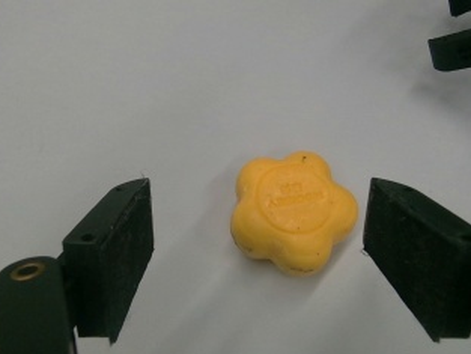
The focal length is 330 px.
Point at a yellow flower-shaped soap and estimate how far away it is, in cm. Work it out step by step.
Pixel: (294, 217)
Endpoints: (237, 182), (343, 236)
Span in pixels = √((343 − 237)² + (236 − 182)²) = 119 px
Actual span ≈ 5.8 cm
Depth = focal length × actual span ÷ span in pixels = 330 × 5.8 ÷ 119 = 16.1 cm
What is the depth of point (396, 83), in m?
0.24
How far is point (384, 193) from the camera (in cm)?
8.9
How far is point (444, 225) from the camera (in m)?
0.07
